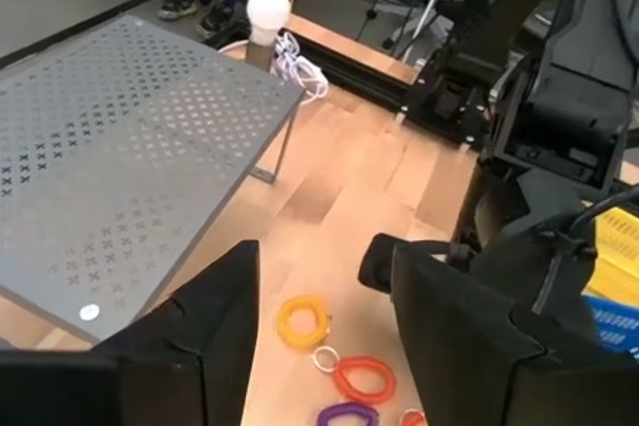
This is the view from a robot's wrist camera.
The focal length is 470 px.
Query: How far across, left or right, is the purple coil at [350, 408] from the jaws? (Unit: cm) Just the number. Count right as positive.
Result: +5.3
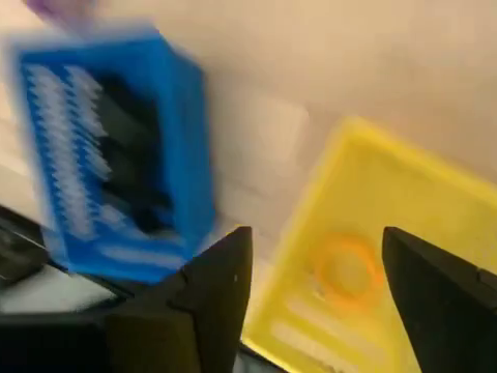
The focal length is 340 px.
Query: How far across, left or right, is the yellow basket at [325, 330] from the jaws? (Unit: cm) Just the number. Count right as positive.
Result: +1.6
